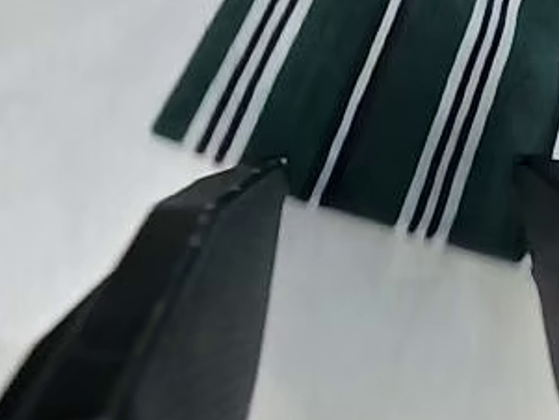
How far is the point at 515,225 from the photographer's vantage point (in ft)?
0.344

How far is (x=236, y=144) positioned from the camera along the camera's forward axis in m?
0.111

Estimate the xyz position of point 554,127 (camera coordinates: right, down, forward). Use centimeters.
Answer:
(5.5, -1.6, 10.5)

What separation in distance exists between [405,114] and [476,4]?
0.028 meters

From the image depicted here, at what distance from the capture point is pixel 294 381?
109 mm

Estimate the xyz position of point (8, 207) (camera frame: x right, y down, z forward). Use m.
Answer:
(-0.050, -0.001, 0.117)

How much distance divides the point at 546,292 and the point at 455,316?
0.089 ft

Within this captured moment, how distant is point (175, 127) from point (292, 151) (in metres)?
0.023

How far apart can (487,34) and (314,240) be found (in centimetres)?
5.4

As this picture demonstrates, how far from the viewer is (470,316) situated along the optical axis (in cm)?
10.6

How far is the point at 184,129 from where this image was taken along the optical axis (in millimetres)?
112

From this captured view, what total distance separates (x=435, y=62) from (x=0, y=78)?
0.278ft

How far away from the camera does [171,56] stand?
0.115 metres

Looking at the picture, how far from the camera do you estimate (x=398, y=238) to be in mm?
107

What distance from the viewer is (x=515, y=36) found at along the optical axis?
107 millimetres

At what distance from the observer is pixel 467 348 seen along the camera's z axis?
4.18 inches

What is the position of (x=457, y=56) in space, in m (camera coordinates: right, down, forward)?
(0.035, -0.031, 0.107)

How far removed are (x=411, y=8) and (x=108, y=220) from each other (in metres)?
0.072
